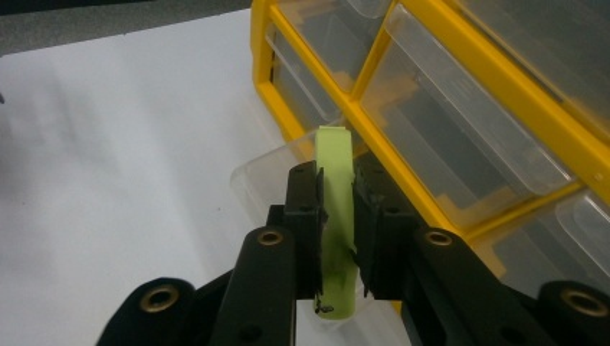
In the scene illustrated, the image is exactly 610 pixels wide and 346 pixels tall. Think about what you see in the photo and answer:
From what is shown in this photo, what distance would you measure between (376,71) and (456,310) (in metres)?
0.180

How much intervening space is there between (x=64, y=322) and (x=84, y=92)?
230 mm

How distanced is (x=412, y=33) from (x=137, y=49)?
345 millimetres

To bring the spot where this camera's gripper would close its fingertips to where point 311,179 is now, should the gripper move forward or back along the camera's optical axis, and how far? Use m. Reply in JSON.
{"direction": "back", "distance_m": 0.021}

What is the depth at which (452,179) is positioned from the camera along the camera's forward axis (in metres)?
0.186

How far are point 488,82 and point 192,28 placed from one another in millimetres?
387

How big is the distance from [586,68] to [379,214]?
11.0 centimetres

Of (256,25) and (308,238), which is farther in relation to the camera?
(256,25)

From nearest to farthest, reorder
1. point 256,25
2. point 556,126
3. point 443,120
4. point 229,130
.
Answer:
1. point 556,126
2. point 443,120
3. point 256,25
4. point 229,130

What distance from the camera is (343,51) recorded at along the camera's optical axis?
22.3cm

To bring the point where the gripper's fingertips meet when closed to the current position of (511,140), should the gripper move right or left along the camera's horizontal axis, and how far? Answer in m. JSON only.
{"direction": "right", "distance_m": 0.085}

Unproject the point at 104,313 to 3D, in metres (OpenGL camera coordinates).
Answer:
(-0.159, -0.112, -0.246)

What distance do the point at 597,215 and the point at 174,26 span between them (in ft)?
1.486

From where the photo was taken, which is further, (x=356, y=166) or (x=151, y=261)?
(x=151, y=261)

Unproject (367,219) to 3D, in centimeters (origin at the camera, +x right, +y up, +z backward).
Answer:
(1.6, -1.2, -8.0)

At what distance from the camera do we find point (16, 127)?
305mm

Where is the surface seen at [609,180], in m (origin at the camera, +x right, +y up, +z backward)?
(0.115, -0.003, -0.117)

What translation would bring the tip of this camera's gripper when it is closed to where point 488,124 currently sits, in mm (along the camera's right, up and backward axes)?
(78, 29, -35)

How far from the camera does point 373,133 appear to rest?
229 mm

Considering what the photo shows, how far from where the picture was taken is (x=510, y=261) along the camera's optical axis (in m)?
0.173

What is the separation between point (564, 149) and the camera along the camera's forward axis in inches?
4.91

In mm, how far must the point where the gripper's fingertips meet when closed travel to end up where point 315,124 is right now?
191

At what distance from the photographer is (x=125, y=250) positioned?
27.0 centimetres

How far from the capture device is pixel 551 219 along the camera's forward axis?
0.468 ft

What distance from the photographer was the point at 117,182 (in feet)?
0.976

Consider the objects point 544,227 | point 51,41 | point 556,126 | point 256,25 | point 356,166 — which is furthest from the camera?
point 51,41
